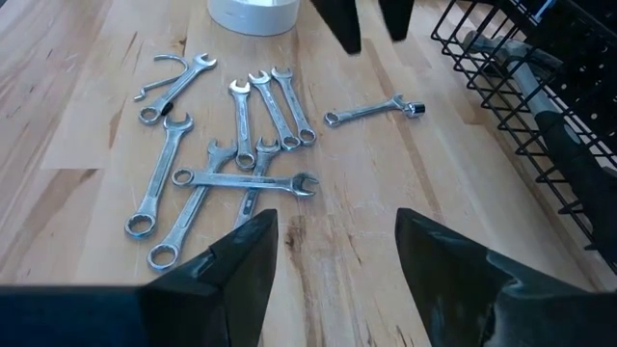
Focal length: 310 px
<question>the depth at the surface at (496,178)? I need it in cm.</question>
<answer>30.6 centimetres</answer>
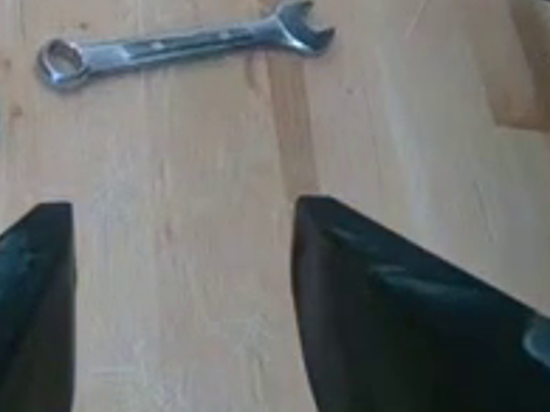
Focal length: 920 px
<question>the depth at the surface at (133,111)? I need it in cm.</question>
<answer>27.9 centimetres</answer>
